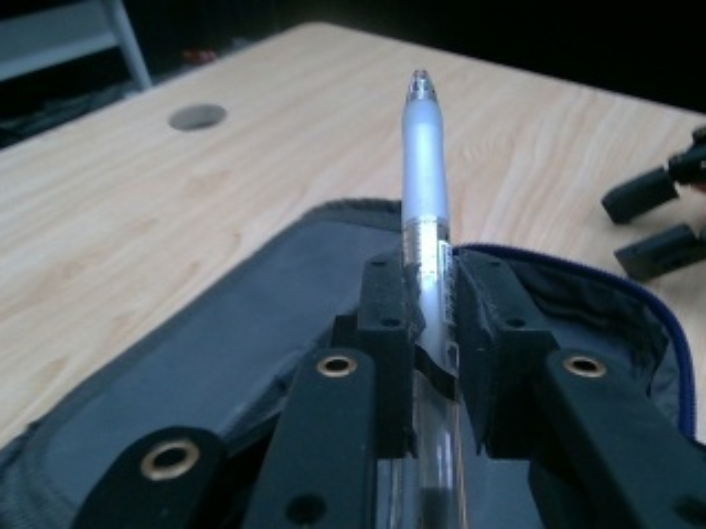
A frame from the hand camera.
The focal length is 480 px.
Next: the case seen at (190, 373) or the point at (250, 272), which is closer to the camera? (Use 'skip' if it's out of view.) case seen at (190, 373)
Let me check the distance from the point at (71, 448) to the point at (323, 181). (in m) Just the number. 0.224
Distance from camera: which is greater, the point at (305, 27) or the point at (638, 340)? point at (305, 27)
